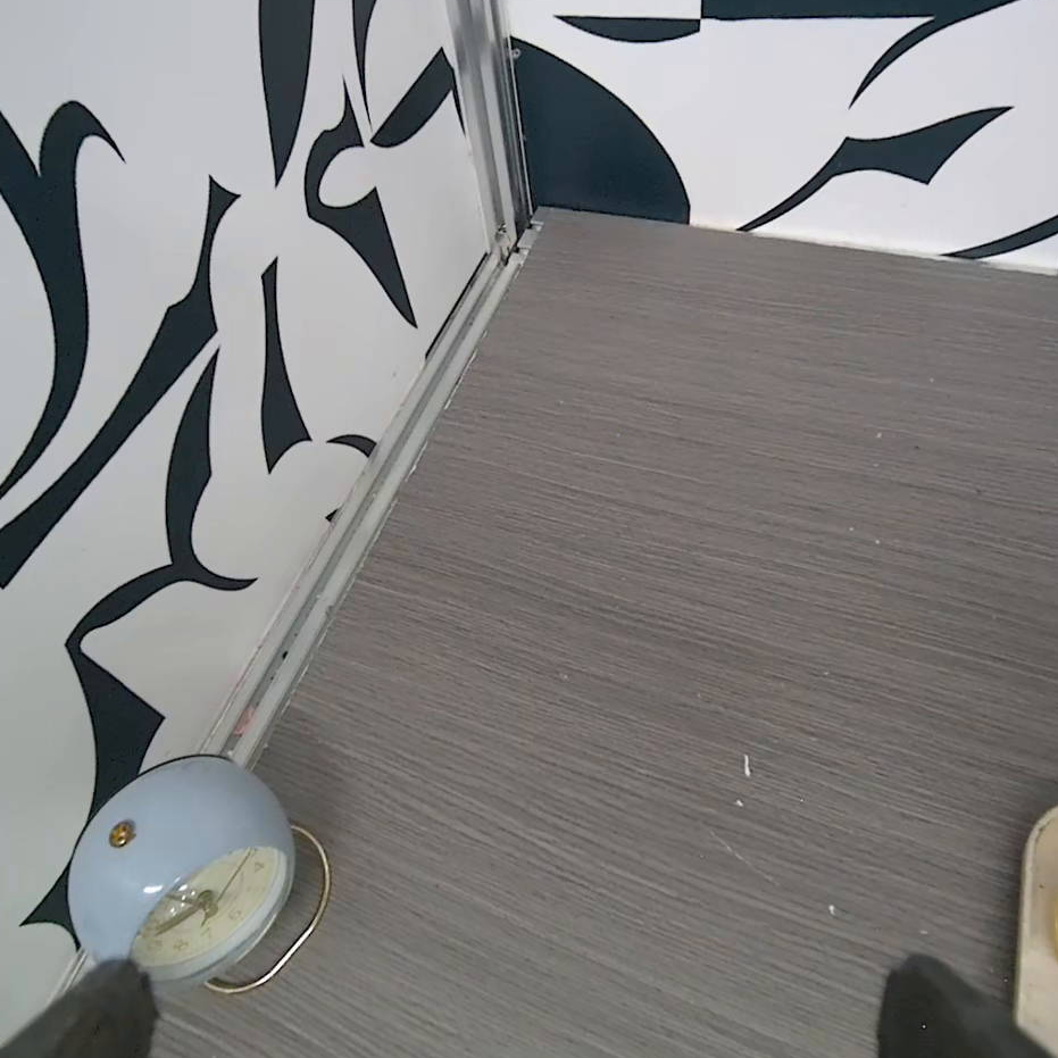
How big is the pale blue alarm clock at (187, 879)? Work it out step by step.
Real size ≈ 8.4 cm
Edges: (109, 801), (253, 946)
Size in pixels = √((253 - 109)² + (946 - 801)²) = 204 px
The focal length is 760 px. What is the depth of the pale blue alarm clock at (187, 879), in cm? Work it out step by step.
Depth = focal length · real size / size in pixels = 760 · 8.4 / 204 = 31.3 cm
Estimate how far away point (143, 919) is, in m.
0.288
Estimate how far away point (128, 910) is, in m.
0.287
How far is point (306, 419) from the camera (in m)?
0.483
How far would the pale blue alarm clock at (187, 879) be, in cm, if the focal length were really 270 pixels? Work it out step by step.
Depth = focal length · real size / size in pixels = 270 · 8.4 / 204 = 11.1 cm
